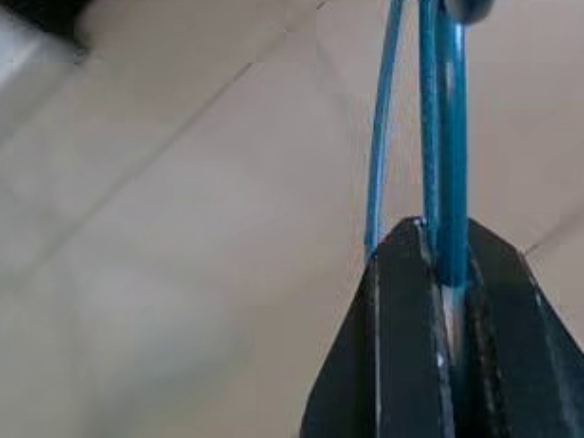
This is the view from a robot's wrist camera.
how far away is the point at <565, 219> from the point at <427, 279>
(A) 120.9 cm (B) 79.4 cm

B

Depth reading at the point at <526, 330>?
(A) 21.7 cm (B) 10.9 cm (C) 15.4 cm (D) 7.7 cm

D

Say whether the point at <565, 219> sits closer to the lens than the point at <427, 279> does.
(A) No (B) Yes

A

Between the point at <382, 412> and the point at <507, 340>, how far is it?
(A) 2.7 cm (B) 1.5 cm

B

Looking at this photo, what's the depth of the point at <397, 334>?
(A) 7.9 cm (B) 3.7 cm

A

